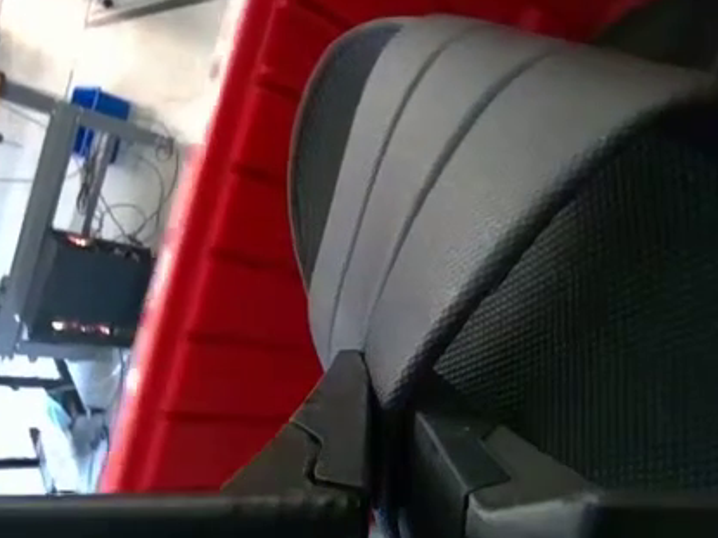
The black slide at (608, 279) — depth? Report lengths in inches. About 5.2 in from the camera.
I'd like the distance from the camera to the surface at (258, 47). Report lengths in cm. 19.5 cm, roughly.
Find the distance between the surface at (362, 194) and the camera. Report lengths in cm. Roughly 11.6 cm from the viewpoint.
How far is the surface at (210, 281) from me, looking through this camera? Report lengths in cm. About 20.0 cm from the camera.
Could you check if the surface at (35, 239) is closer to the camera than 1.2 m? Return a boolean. False
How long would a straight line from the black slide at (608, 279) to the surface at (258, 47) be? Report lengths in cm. Around 13.7 cm, point to point.
